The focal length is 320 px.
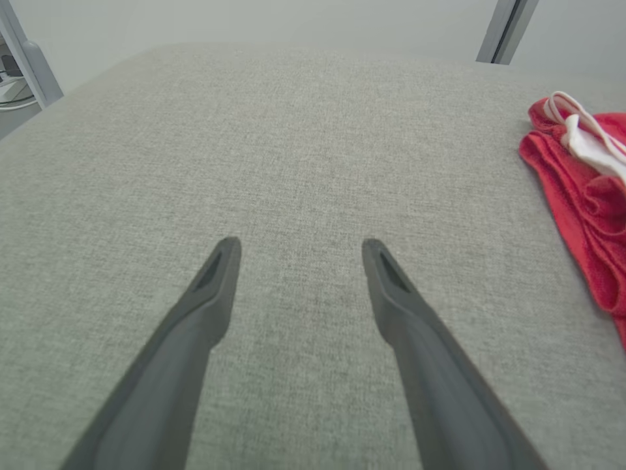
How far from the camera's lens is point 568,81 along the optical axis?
11.67 inches

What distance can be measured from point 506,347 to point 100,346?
15.8cm

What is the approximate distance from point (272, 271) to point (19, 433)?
4.14 inches

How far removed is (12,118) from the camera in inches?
37.11

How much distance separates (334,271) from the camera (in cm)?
14.3

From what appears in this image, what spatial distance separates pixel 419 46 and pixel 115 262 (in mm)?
649

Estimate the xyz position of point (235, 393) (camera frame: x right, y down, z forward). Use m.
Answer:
(-0.027, 0.056, 0.114)

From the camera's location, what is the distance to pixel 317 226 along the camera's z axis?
159mm

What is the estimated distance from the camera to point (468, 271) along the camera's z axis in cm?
14.4

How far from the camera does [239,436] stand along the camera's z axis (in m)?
0.11

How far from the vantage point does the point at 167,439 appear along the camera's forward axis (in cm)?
5.9

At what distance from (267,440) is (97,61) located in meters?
0.92

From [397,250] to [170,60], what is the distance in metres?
0.32

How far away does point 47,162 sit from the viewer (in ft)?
0.65

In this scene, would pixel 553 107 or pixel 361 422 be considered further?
pixel 553 107

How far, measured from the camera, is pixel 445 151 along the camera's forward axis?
201mm

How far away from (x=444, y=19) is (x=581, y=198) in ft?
1.80

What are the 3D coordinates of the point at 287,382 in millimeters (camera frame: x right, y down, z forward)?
(-9, 53, 116)

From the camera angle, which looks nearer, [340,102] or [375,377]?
[375,377]

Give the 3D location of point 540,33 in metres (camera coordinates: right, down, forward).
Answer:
(0.409, -0.362, 0.545)

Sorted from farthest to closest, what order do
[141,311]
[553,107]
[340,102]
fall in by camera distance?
1. [340,102]
2. [553,107]
3. [141,311]

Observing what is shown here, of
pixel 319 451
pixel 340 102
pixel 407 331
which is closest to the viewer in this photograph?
pixel 407 331

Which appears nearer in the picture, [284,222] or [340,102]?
[284,222]
